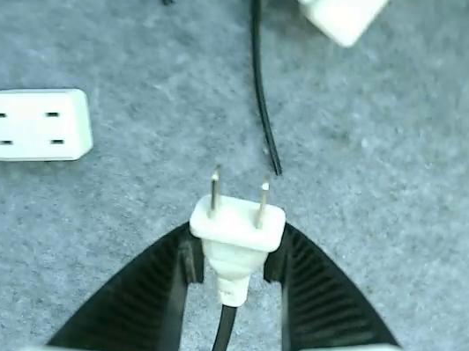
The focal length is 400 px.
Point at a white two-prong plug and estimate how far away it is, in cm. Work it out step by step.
Pixel: (239, 231)
Opposite edges: (192, 213), (267, 254)
Size in the image = √((267 − 192)² + (254 − 213)²) = 85 px
Real size ≈ 2.5 cm
Distance from the camera = focal length × real size ÷ size in the image = 400 × 2.5 ÷ 85 = 11.8 cm
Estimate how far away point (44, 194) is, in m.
0.203
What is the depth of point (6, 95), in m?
0.168
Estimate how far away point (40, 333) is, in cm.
24.0
